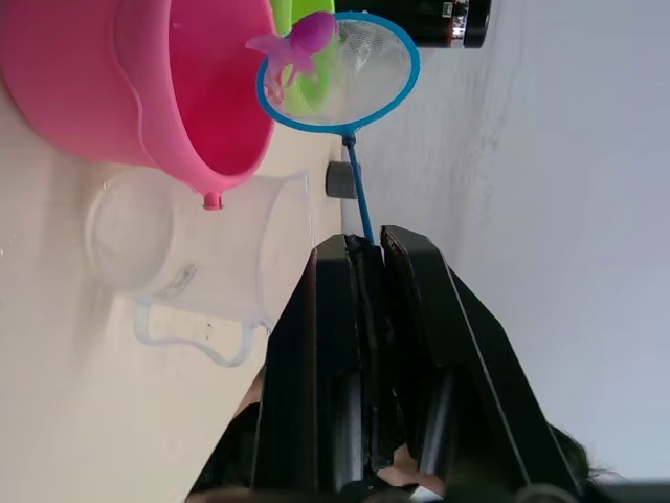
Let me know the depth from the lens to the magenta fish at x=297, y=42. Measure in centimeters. 18.3 centimeters from the camera.
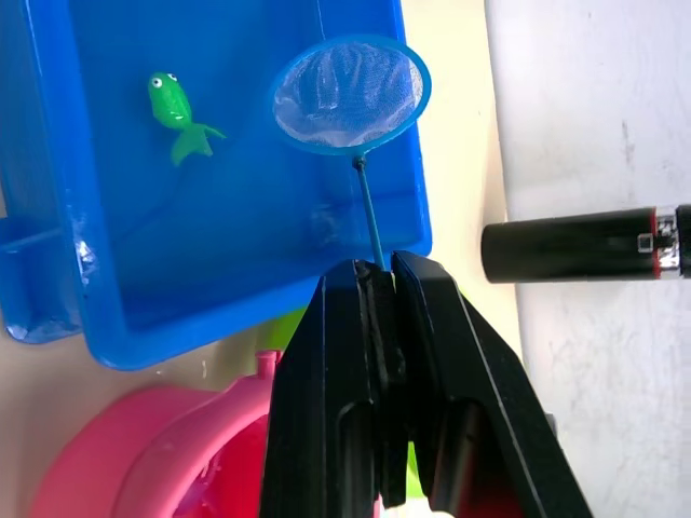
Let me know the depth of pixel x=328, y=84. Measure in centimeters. 19.9 centimeters from the camera.
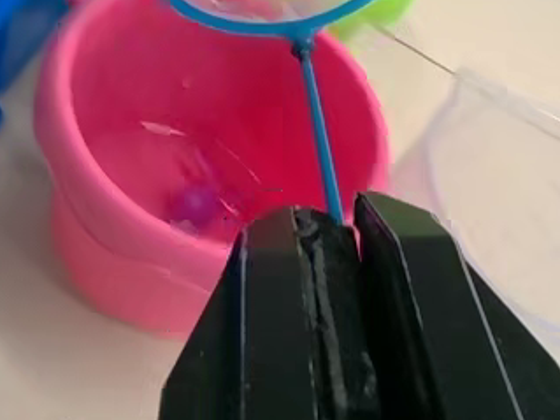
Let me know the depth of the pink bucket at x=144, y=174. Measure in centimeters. 26.3 centimeters from the camera.
